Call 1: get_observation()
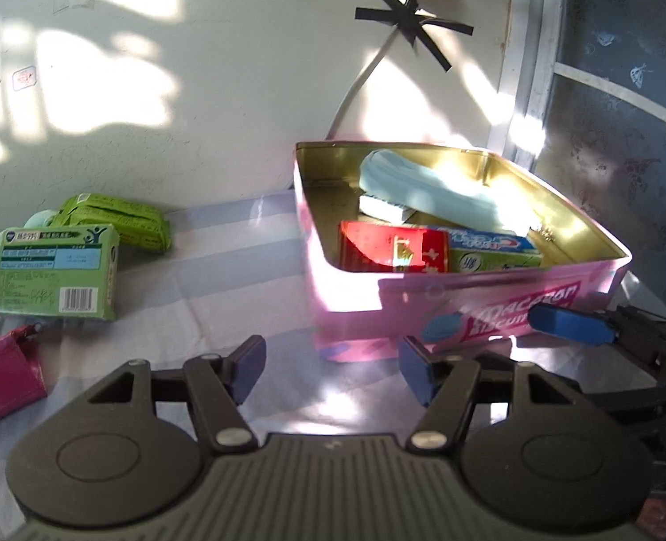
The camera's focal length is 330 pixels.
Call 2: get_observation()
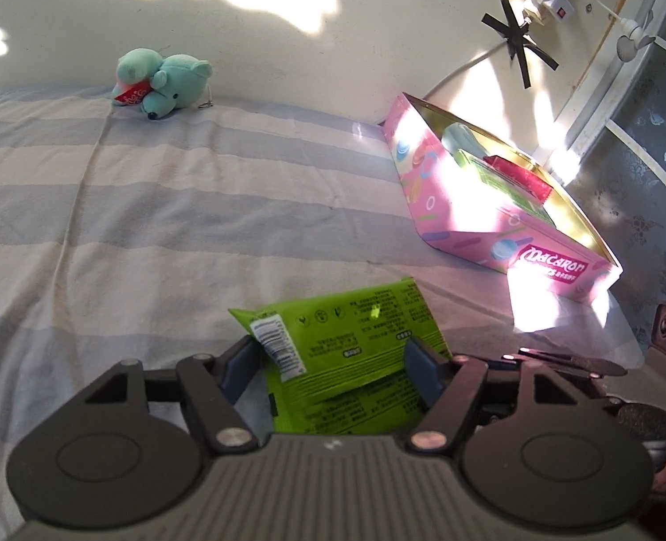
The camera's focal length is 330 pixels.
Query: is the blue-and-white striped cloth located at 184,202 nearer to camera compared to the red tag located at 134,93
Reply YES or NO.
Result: YES
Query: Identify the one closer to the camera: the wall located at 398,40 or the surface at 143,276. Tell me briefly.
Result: The surface at 143,276 is closest.
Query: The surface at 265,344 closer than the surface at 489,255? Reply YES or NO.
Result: YES
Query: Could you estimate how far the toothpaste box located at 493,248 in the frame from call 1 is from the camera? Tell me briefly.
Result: The depth is 0.274 metres.
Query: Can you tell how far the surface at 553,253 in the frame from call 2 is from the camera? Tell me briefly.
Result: The depth is 0.280 metres.
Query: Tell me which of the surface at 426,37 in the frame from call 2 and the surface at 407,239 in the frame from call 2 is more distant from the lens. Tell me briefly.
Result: The surface at 426,37 in the frame from call 2 is further away.
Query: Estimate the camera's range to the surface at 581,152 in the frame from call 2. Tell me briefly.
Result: It's roughly 0.551 metres from the lens.
